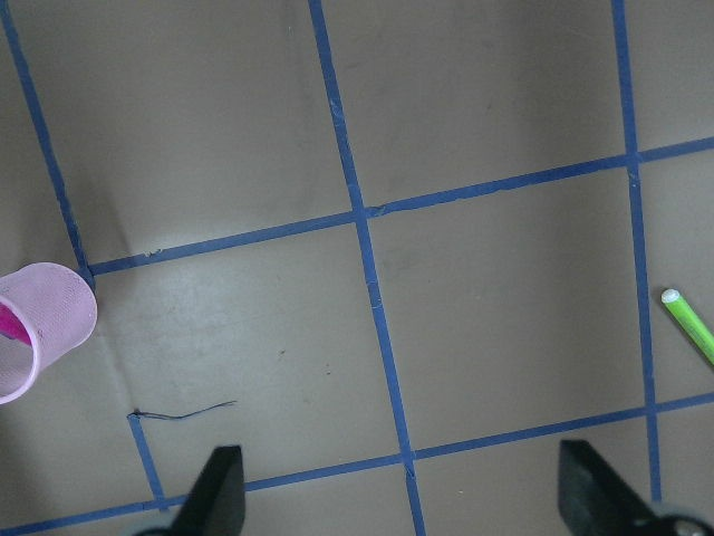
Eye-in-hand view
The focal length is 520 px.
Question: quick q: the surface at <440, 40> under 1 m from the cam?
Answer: Yes

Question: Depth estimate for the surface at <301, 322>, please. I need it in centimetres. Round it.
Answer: 47

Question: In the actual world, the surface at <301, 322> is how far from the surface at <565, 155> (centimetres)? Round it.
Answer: 27

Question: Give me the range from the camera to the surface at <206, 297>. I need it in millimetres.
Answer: 464

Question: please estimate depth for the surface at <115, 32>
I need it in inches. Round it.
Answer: 16

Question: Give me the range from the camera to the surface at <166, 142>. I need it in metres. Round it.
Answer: 0.43

